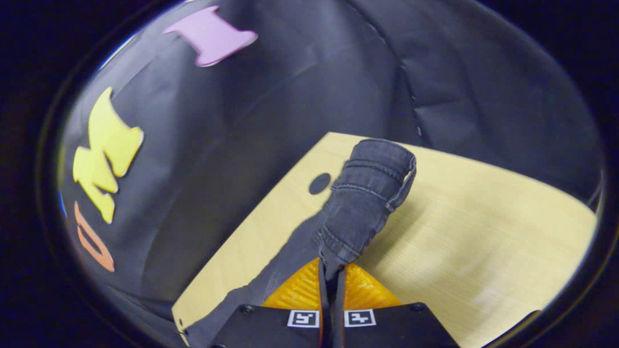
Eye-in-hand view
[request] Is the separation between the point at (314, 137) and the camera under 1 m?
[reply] yes
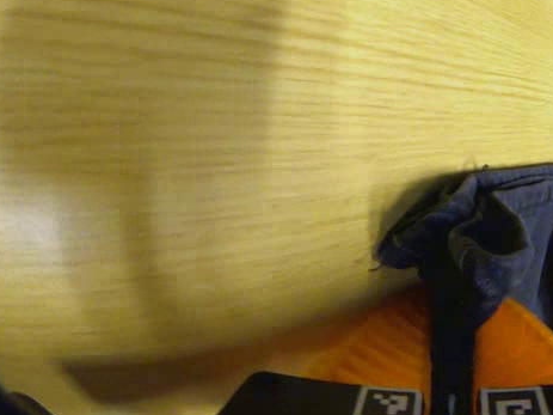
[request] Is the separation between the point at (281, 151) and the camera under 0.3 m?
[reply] yes
